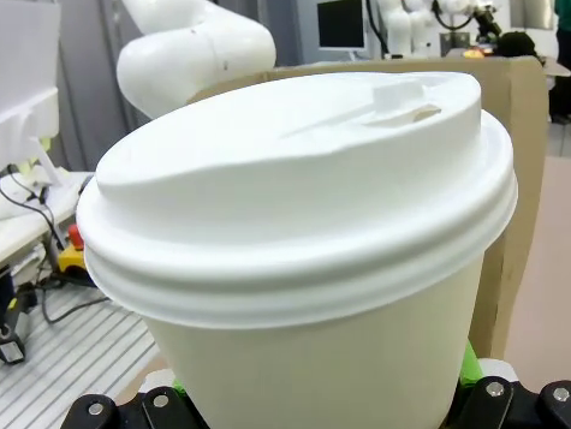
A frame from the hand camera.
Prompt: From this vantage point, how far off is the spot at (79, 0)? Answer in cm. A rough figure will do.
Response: 310 cm

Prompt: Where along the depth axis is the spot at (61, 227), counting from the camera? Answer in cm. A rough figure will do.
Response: 82 cm

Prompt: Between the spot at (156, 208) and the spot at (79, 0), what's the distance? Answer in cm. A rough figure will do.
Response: 392 cm

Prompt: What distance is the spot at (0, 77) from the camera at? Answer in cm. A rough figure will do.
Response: 74 cm

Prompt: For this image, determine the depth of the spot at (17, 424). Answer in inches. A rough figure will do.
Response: 18 in

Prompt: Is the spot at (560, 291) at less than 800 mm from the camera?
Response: yes

